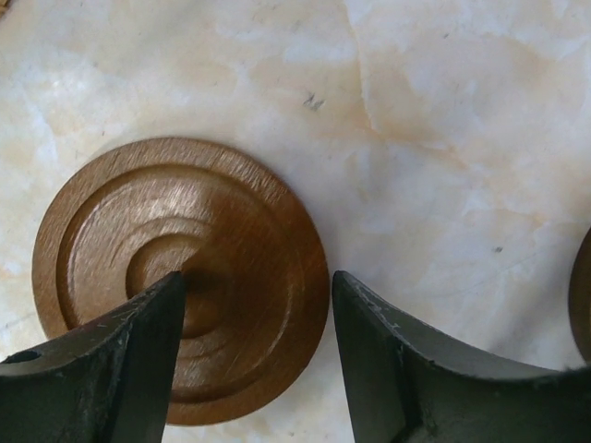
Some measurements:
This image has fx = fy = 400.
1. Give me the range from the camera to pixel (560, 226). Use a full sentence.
The estimated depth of pixel (560, 226) from the camera is 152 mm.
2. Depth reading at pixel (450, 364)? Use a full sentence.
Judging by eye, pixel (450, 364) is 69 mm from the camera.
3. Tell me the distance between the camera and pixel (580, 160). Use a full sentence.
The depth of pixel (580, 160) is 149 mm.
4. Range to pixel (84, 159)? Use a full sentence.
The distance between the lens and pixel (84, 159) is 144 mm.
